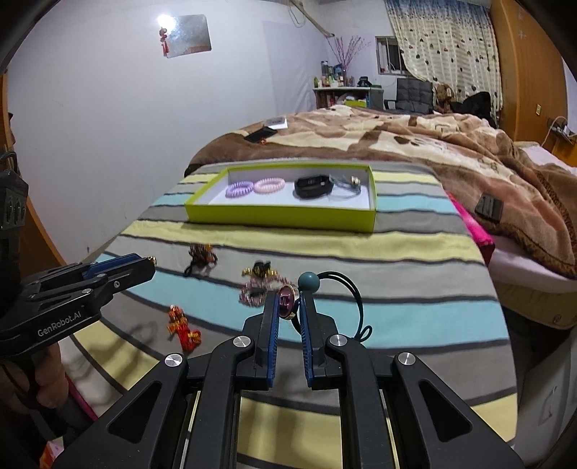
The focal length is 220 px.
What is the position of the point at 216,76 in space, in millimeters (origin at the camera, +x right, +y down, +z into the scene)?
(-568, -1336, 1352)

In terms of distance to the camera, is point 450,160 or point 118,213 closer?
point 450,160

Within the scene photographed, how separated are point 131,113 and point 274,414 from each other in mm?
1685

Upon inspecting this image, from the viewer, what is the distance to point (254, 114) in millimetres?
1793

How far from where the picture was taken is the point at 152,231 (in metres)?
0.337

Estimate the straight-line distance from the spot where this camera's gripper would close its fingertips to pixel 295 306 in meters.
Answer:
0.010

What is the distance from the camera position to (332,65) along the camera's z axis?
2.145 metres

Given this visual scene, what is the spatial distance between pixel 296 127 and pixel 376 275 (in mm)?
996

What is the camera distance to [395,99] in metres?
1.976

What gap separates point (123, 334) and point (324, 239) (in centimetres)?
25.9

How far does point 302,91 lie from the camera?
2099 millimetres

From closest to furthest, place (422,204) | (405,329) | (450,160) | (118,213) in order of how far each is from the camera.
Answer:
(405,329), (422,204), (450,160), (118,213)

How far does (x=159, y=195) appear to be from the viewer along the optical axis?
143.5cm

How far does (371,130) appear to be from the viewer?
0.875m

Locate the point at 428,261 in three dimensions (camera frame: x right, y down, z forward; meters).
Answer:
(0.154, 0.021, 0.207)

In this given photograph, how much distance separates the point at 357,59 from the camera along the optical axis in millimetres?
1958

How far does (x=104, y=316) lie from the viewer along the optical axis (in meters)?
0.195

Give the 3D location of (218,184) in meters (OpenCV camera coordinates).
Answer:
(-0.132, -0.111, 0.406)

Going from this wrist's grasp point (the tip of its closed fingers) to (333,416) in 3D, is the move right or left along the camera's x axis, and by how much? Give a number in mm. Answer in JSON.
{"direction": "right", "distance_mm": 30}

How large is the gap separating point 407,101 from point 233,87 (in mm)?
1826

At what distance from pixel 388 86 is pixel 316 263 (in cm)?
281.3

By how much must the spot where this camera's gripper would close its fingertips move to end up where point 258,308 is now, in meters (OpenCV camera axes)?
(-0.028, 0.025, 0.069)

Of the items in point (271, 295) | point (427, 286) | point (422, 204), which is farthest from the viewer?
point (422, 204)

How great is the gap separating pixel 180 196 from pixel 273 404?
437 mm

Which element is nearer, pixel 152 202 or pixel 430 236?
pixel 430 236

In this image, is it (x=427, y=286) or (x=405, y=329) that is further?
(x=427, y=286)

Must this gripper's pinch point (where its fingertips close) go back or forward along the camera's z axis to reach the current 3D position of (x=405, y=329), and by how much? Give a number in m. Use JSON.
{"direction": "forward", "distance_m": 0.027}
